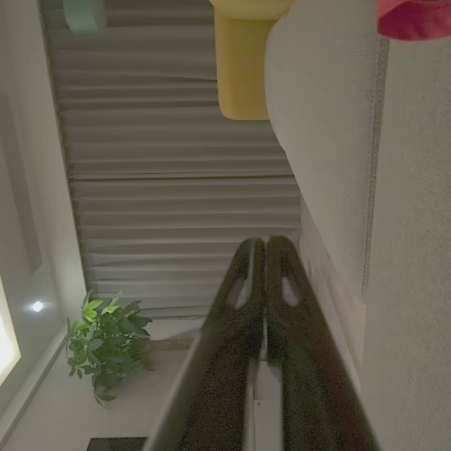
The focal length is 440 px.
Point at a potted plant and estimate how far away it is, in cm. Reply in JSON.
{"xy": [107, 335], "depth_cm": 333.1}
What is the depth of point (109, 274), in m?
4.157
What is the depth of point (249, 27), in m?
2.578
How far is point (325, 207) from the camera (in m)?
0.766
